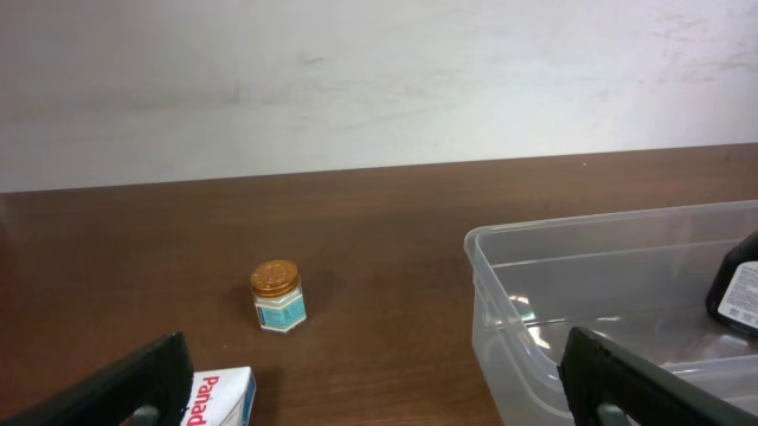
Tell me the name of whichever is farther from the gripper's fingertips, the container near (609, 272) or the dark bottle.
dark bottle

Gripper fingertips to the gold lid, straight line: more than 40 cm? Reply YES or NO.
NO

